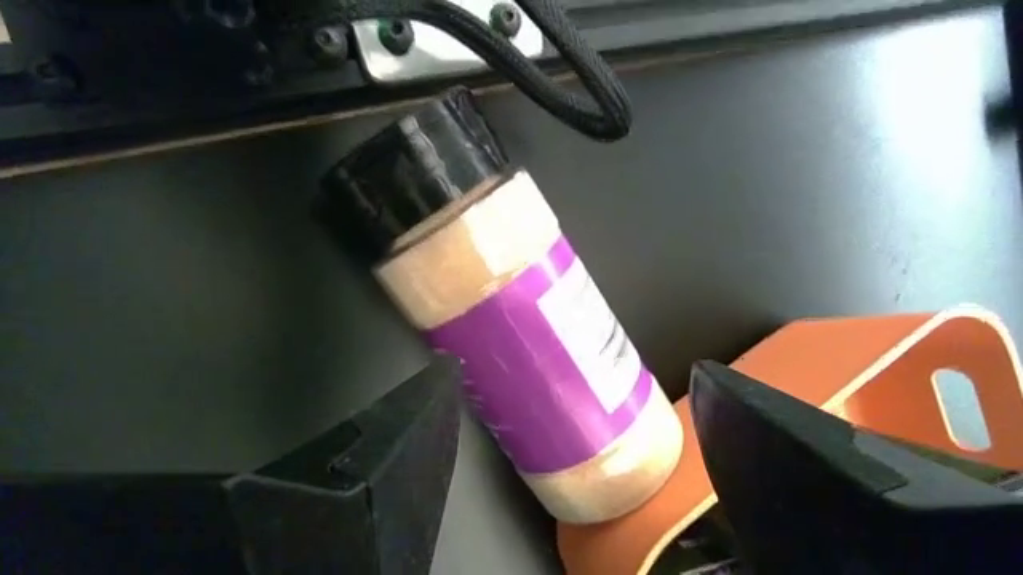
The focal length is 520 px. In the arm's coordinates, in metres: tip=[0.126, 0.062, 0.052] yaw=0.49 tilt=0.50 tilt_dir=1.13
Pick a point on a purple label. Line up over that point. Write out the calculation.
Purple label: at (560, 380)
Spot straight below the gripper: (526, 367)
Offset right in the picture ≈ 0.009 m
Offset up in the picture ≈ -0.004 m
Picture right, in the arm's axes = (cos(yaw), sin(yaw)) = (cos(0.49), sin(0.49)) = (0.882, 0.471)
Picture up, in the arm's axes = (-sin(yaw), cos(yaw)) = (-0.471, 0.882)
Move = offset right · picture right + offset up · picture up = 0.009 · (0.882, 0.471) + (-0.004) · (-0.471, 0.882) = (0.010, 0.001) m
Target = tip + move = (0.126, 0.062) + (0.010, 0.001) = (0.136, 0.063) m
Distance to move = √(0.010² + 0.001²) = 0.010 m
Lined up before the move (within 0.02 m)? 0.010 < 0.02, so yes
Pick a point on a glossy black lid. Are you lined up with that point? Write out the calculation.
Glossy black lid: at (417, 166)
Spot straight below the gripper: (526, 367)
Offset right in the picture ≈ -0.024 m
Offset up in the picture ≈ 0.048 m
Picture right, in the arm's axes = (cos(yaw), sin(yaw)) = (cos(0.49), sin(0.49)) = (0.882, 0.471)
Picture up, in the arm's axes = (-sin(yaw), cos(yaw)) = (-0.471, 0.882)
Move = offset right · picture right + offset up · picture up = -0.024 · (0.882, 0.471) + 0.048 · (-0.471, 0.882) = (-0.044, 0.031) m
Target = tip + move = (0.126, 0.062) + (-0.044, 0.031) = (0.082, 0.093) m
Distance to move = √((-0.044)² + 0.031²) = 0.054 m
Lined up (within 0.02 m)? 0.054 ≥ 0.02, so no
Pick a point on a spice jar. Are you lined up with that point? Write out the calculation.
Spice jar: at (445, 214)
Spot straight below the gripper: (526, 367)
Offset right in the picture ≈ -0.019 m
Offset up in the picture ≈ 0.037 m
Picture right, in the arm's axes = (cos(yaw), sin(yaw)) = (cos(0.49), sin(0.49)) = (0.882, 0.471)
Picture up, in the arm's axes = (-sin(yaw), cos(yaw)) = (-0.471, 0.882)
Move = offset right · picture right + offset up · picture up = -0.019 · (0.882, 0.471) + 0.037 · (-0.471, 0.882) = (-0.034, 0.024) m
Target = tip + move = (0.126, 0.062) + (-0.034, 0.024) = (0.092, 0.086) m
Distance to move = √((-0.034)² + 0.024²) = 0.042 m
Lined up (within 0.02 m)? 0.042 ≥ 0.02, so no
